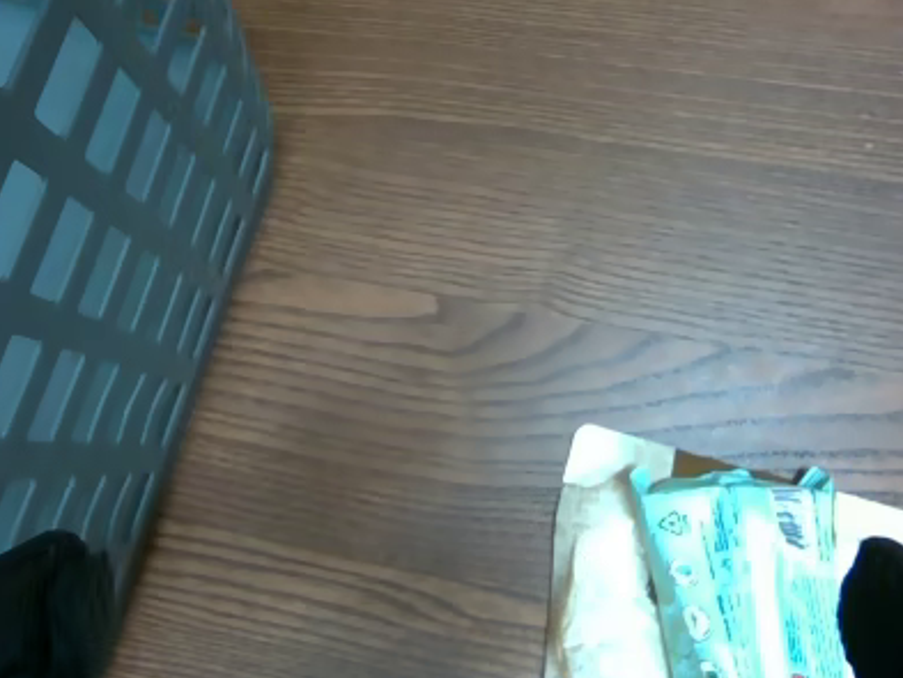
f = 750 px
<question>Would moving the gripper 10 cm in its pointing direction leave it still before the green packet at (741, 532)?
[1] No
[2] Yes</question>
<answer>2</answer>
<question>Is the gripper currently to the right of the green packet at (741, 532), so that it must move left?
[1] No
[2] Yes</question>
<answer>1</answer>
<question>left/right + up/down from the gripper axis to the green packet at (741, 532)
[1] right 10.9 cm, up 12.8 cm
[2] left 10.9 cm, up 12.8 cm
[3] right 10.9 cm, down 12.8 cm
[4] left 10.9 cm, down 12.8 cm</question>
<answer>3</answer>
